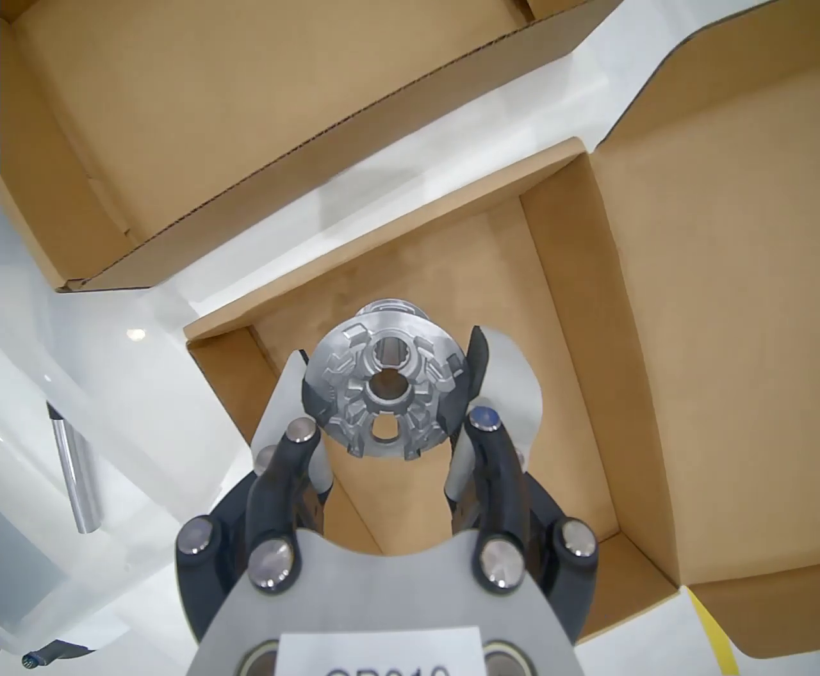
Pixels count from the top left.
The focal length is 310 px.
To grasp the toothed metal hub, what opening width is needed? 5.7 centimeters
Given the toothed metal hub and the box at pixel 650,271, return the one closer to the camera. the toothed metal hub
Give me the direct distance from the box at pixel 650,271 to the toothed metal hub at pixel 385,360. 13.9 centimeters
